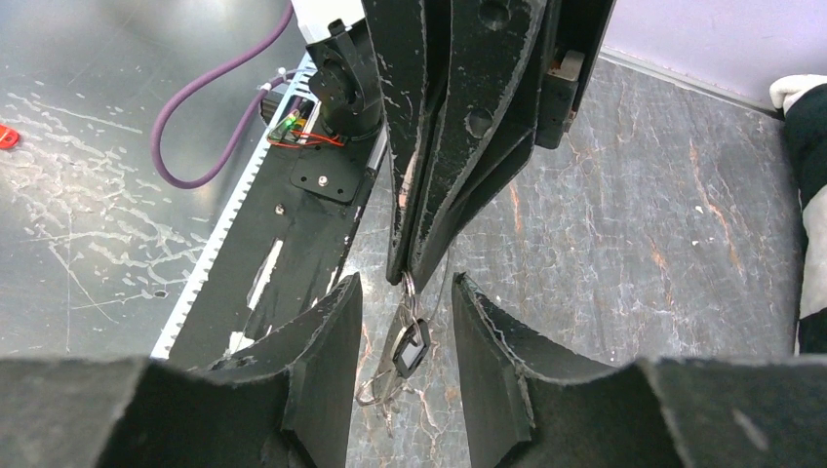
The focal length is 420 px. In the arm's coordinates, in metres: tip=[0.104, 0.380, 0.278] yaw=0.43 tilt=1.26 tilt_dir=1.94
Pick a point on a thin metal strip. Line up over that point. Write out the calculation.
Thin metal strip: at (296, 90)
Going straight down, the gripper lands at: (400, 293)
Error right in the picture: about -0.087 m
Error up in the picture: about 0.292 m
Picture right, in the arm's axes = (cos(yaw), sin(yaw)) = (cos(0.43), sin(0.43)) = (0.909, 0.417)
Picture up, in the arm's axes = (-sin(yaw), cos(yaw)) = (-0.417, 0.909)
Move = error right * picture right + error up * picture up = -0.087 * (0.909, 0.417) + 0.292 * (-0.417, 0.909) = (-0.201, 0.229) m
Goal = tip + move = (0.104, 0.380) + (-0.201, 0.229) = (-0.097, 0.609) m
Length of the move = sqrt((-0.201)^2 + 0.229^2) = 0.305 m
Lined up before moving (within 0.02 m)? 0.305 >= 0.02, so no
